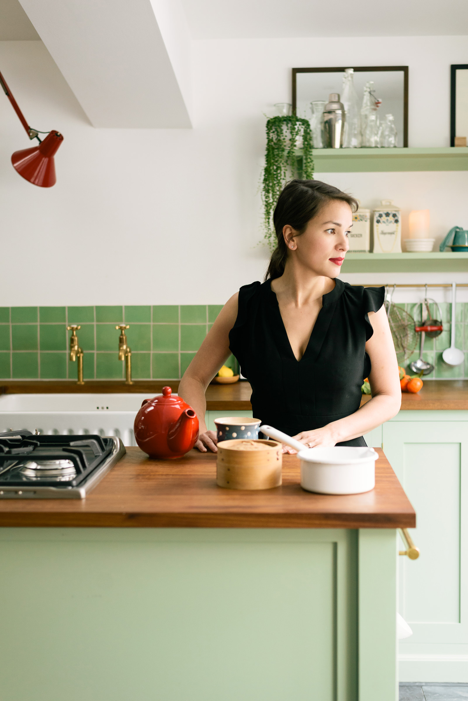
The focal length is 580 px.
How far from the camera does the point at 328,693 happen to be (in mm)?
1017

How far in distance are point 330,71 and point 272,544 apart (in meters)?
2.64

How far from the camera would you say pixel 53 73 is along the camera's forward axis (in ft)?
9.80

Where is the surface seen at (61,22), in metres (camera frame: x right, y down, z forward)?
(-0.61, -1.16, 2.06)

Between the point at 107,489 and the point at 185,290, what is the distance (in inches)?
80.7

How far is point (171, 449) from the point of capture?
4.27 ft

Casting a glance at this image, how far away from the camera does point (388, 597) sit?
981 millimetres

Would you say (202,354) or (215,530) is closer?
(215,530)

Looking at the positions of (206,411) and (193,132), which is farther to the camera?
(193,132)

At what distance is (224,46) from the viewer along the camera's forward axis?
9.80 feet

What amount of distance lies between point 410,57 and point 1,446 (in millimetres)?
2764

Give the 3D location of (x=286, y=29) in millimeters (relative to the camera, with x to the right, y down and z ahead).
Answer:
(262, -1594, 2893)

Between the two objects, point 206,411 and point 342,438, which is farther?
point 206,411

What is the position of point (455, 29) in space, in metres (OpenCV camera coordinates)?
(1.10, -1.60, 2.89)

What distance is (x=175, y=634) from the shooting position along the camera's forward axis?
1017 millimetres

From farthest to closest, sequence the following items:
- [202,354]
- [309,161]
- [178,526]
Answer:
[309,161], [202,354], [178,526]

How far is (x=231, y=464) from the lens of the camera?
108 cm

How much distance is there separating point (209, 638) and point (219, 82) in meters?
2.74

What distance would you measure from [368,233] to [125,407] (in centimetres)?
146

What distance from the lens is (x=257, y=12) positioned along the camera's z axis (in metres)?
2.72

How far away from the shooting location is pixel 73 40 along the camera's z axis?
7.13ft

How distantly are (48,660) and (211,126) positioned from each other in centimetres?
262

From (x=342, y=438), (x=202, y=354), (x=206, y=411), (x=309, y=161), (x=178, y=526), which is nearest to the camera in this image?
(x=178, y=526)
